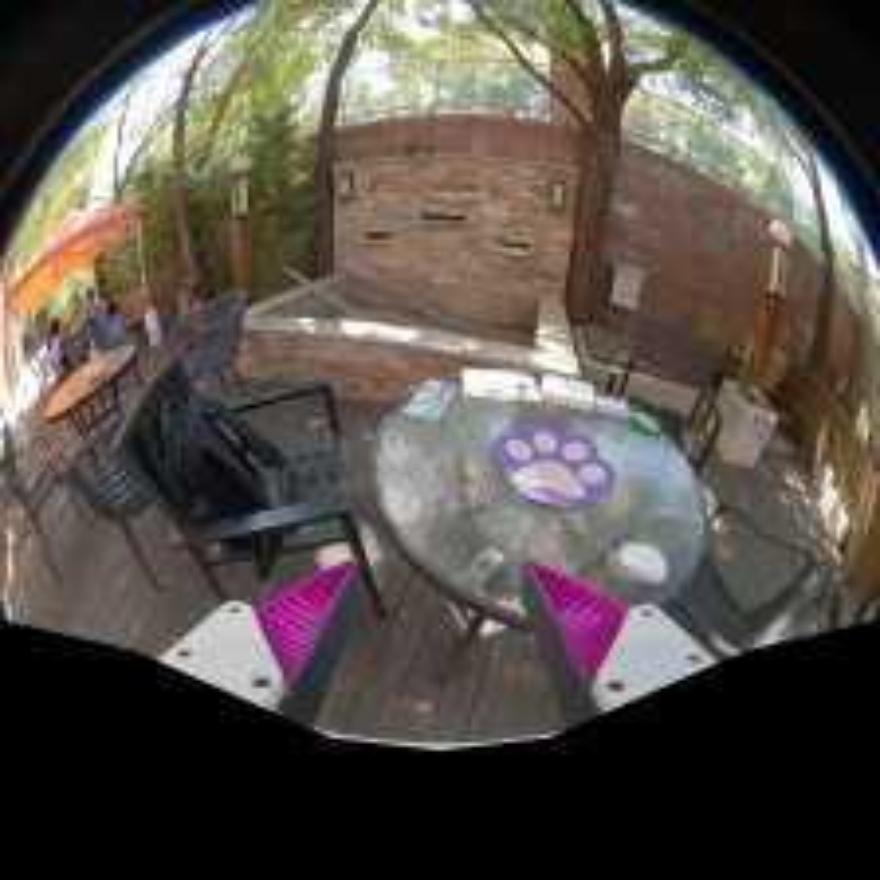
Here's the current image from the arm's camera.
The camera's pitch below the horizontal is 37°.
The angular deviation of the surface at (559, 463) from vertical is 90°.
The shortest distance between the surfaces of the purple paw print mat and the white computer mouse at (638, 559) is 0.115 m.
